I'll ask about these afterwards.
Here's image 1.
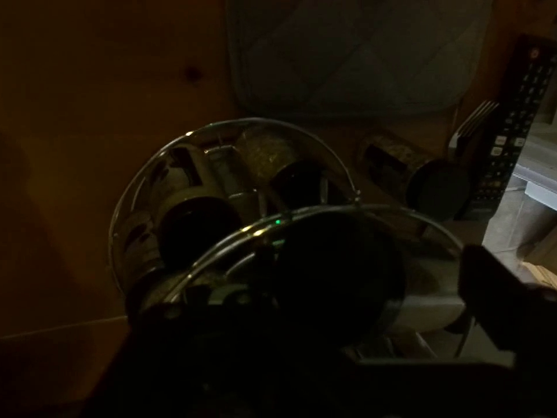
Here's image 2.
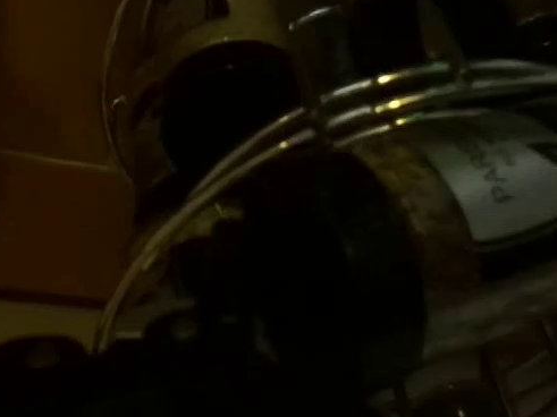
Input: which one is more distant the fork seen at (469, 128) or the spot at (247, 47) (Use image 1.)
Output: the fork seen at (469, 128)
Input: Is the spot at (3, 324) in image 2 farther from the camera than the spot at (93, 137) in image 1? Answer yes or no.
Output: yes
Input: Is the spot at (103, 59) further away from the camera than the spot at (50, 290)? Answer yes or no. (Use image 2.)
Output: no
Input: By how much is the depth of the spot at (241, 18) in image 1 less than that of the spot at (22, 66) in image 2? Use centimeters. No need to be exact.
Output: 5 centimetres
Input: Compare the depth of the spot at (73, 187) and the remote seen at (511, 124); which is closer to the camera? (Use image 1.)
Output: the spot at (73, 187)
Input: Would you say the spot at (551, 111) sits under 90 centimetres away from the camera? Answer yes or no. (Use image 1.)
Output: no
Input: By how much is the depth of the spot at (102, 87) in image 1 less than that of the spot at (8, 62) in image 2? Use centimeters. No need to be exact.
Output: 6 centimetres
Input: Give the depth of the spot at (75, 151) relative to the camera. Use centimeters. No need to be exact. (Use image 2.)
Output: 36 centimetres
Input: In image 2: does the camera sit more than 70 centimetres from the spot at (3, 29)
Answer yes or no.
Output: no
